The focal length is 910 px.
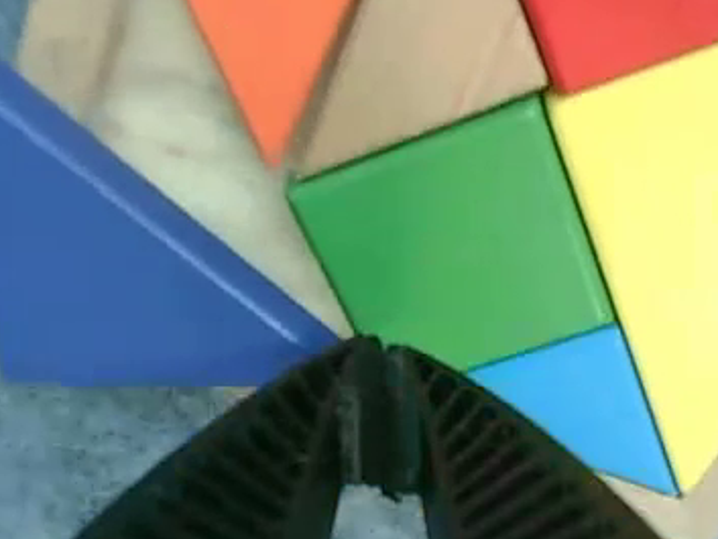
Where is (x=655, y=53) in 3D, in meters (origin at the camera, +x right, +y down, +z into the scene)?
(0.036, -0.026, 0.106)

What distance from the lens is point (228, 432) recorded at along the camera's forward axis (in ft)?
0.34

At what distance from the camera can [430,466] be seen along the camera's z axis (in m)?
0.11

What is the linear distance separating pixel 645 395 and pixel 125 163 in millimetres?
80

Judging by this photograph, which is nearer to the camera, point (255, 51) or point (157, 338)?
point (255, 51)

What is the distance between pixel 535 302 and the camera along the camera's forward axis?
4.95 inches

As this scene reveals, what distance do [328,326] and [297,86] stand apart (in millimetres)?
40

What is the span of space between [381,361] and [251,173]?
31mm

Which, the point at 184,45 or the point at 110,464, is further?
the point at 110,464

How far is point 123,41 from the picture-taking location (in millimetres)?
116

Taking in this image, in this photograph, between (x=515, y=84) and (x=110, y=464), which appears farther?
(x=110, y=464)

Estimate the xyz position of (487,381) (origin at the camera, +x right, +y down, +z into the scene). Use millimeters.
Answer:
(19, 16, 134)

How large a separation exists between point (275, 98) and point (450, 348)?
44mm

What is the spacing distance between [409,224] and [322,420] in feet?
0.09

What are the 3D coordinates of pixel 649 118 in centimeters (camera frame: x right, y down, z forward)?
(3.6, -1.9, 11.1)

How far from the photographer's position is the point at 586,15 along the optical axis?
0.10m

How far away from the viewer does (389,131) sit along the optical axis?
4.54 inches

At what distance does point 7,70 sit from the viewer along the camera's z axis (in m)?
0.12

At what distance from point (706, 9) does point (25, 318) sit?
0.10 metres

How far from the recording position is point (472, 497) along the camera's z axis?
3.88 inches

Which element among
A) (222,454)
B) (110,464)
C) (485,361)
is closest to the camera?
(222,454)

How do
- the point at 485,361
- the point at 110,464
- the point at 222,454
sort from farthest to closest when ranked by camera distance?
the point at 110,464, the point at 485,361, the point at 222,454

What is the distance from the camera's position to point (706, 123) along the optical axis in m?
0.11
